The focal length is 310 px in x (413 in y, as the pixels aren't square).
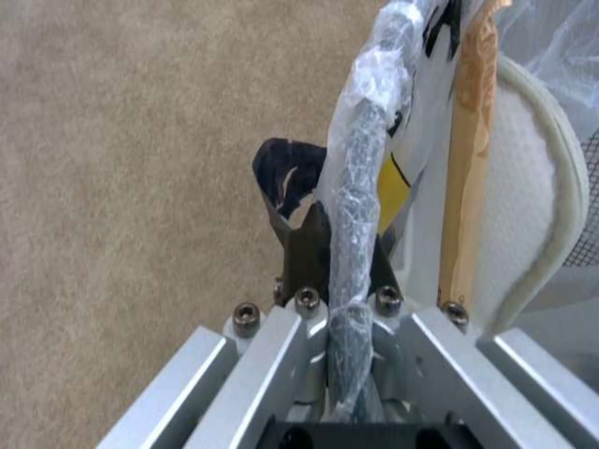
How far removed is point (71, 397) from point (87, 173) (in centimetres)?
23.9

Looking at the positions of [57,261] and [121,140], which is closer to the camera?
[57,261]

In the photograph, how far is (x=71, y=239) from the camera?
422 millimetres

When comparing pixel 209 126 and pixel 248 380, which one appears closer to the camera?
pixel 248 380

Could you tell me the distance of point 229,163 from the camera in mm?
477

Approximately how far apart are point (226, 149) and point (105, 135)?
0.193 m

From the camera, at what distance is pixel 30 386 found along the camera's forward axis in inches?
14.34

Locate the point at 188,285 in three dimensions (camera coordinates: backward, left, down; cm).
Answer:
(-41.5, 15.3, 5.9)

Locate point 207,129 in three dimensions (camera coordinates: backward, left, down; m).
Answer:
(-0.494, 0.151, -0.120)

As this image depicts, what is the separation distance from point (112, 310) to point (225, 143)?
0.241 meters

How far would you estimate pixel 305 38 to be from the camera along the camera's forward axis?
0.569 metres

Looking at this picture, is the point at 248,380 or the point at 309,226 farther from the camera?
the point at 309,226

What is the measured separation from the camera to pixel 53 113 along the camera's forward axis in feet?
1.582

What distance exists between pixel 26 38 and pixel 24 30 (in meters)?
0.016

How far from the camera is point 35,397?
0.361 meters

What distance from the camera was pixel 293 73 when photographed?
54.0 cm

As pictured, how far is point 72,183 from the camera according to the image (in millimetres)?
448
